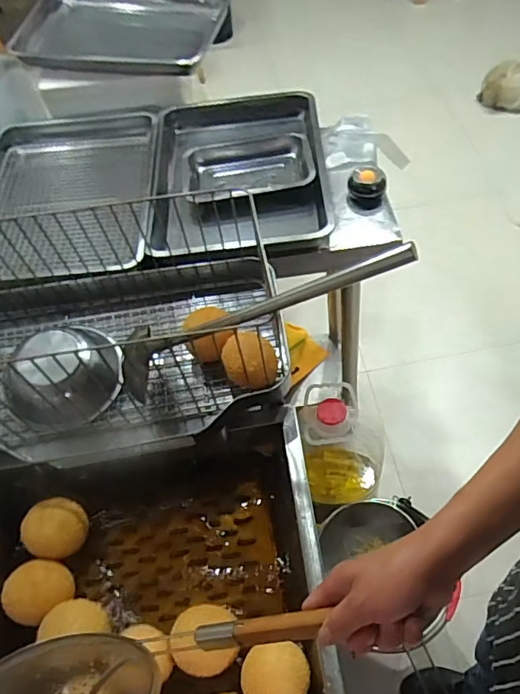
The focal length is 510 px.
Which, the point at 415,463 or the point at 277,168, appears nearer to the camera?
the point at 277,168

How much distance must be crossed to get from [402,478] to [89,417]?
40.37 inches

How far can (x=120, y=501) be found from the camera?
0.77 meters

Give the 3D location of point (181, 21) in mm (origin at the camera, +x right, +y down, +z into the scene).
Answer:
(-183, -801, 1496)

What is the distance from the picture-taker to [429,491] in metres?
1.43

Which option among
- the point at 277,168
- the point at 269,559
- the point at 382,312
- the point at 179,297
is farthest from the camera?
the point at 382,312

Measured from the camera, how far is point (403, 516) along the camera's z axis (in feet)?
3.58

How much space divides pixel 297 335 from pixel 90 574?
3.132ft

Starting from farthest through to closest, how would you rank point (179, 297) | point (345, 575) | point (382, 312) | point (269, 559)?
point (382, 312) → point (179, 297) → point (269, 559) → point (345, 575)

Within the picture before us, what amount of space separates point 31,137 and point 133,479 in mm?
821

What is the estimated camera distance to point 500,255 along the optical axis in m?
2.01

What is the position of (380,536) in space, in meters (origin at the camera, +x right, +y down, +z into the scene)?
(0.275, 0.436, 1.082)

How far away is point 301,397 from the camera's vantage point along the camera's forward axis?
1442 mm

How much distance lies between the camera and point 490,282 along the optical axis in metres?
1.91

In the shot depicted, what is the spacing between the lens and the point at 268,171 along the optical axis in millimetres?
1114

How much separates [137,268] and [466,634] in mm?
1099

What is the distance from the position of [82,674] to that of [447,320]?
1587 millimetres

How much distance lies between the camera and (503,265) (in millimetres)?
1984

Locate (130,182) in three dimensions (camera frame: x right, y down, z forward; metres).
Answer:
(-0.261, -0.327, 1.187)

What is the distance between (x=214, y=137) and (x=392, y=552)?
1.08 metres

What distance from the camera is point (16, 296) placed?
895 mm

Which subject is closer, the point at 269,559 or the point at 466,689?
the point at 269,559

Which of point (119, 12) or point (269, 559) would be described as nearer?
point (269, 559)
